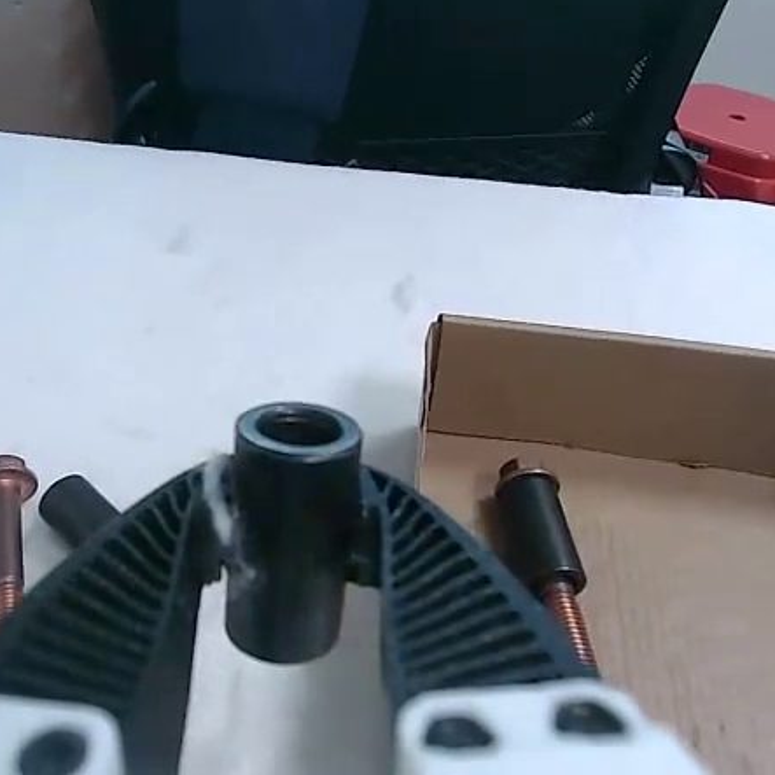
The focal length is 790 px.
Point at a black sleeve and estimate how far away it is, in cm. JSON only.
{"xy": [298, 574], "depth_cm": 12.0}
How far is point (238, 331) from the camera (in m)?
0.397
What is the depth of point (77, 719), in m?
0.075
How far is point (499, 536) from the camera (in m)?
0.298
